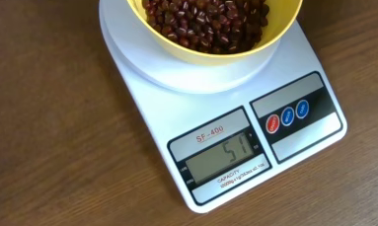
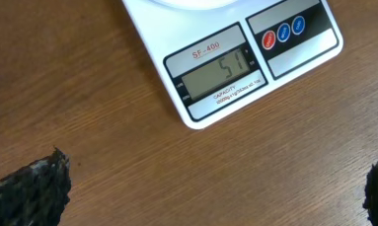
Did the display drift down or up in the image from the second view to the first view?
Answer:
down
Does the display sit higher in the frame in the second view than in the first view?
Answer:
yes
